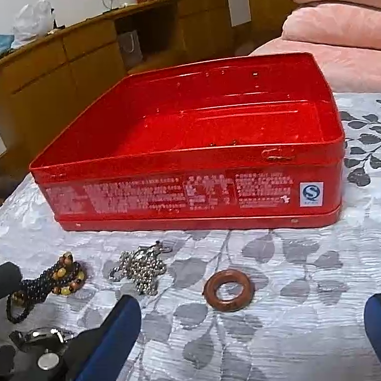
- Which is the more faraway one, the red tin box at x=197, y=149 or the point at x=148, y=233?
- the point at x=148, y=233
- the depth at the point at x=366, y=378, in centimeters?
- 11.1 cm
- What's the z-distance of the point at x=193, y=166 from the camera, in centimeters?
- 19.2 cm
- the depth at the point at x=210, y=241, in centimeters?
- 21.6 cm
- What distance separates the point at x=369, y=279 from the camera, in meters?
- 0.155 m
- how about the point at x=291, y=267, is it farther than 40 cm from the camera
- no
